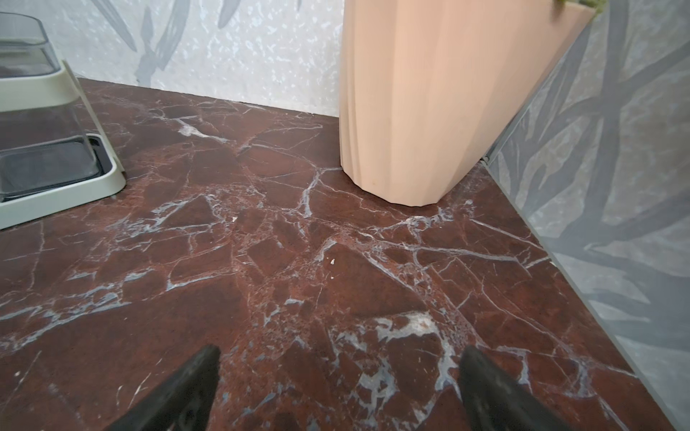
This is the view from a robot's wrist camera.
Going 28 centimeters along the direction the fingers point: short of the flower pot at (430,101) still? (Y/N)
N

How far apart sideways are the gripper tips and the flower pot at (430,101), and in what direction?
7.2 centimeters to the right

